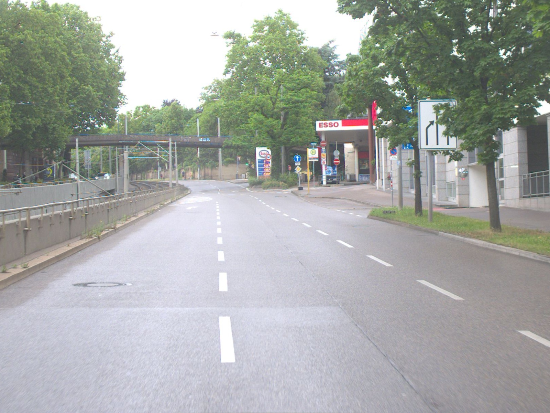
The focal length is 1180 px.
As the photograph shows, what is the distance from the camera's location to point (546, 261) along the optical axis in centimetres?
2243

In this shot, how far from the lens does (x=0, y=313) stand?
13.4 m

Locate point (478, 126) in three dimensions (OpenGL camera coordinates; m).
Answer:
(5.46, 2.12, -31.62)

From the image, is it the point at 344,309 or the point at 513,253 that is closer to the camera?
the point at 344,309

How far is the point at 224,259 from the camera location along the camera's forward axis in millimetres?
22701

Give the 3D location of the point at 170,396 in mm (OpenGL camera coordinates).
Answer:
(-738, -1328, -8297)

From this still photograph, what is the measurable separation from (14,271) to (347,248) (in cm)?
1073

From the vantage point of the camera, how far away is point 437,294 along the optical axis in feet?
52.4

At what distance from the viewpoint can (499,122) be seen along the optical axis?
3022cm

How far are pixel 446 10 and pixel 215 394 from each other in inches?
868

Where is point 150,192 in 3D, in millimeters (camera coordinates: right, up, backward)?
(-5751, 653, -54344)

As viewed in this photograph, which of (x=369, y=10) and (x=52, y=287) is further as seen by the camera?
(x=369, y=10)

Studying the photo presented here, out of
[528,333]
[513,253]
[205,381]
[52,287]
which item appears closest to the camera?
[205,381]

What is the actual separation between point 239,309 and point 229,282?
3579 millimetres

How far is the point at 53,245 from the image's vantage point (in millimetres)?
23723

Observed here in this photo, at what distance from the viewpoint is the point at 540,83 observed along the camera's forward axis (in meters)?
30.8

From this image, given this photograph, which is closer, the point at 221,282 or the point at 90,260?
the point at 221,282

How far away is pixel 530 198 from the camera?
48041 millimetres

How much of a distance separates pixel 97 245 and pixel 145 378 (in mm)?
17657

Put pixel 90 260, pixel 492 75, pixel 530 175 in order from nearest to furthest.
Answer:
1. pixel 90 260
2. pixel 492 75
3. pixel 530 175

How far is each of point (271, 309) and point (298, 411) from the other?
6188mm

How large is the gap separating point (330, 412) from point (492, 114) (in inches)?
906

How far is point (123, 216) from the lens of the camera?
39.3 meters
